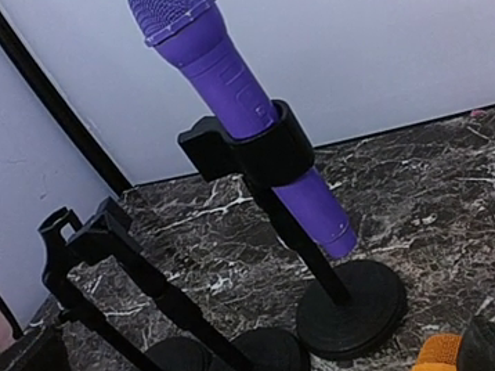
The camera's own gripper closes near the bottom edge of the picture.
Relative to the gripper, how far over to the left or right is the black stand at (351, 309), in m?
0.078 m right, roughly.
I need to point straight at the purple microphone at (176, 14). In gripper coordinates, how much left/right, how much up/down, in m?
Move 0.049 m left and 0.029 m up.
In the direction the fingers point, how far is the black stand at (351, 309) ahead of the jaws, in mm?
225 mm in the pointing direction.
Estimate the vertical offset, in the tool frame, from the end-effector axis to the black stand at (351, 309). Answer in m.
It's 0.243 m down in the gripper's frame.
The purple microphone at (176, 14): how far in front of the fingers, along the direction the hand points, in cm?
The purple microphone at (176, 14) is 18.7 cm ahead.
